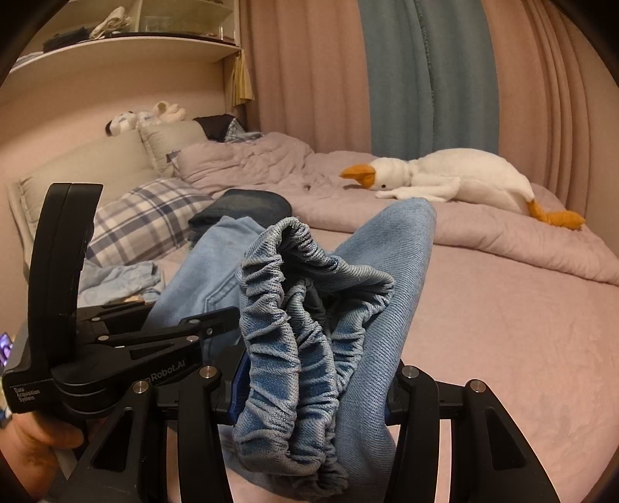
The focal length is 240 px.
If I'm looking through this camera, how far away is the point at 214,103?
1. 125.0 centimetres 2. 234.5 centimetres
1. 125.0 centimetres
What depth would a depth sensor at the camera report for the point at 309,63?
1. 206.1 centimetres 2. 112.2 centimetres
2. 112.2 centimetres
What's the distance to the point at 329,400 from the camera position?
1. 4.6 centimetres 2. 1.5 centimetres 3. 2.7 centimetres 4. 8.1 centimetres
4. 8.1 centimetres
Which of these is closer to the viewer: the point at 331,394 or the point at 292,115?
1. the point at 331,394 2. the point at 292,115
1. the point at 331,394
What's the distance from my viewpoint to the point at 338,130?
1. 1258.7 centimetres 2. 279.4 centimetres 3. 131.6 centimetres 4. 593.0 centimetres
3. 131.6 centimetres
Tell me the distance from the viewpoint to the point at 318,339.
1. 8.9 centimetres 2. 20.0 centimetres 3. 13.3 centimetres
1. 8.9 centimetres
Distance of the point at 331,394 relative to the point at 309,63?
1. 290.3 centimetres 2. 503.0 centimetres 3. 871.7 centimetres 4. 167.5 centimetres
4. 167.5 centimetres
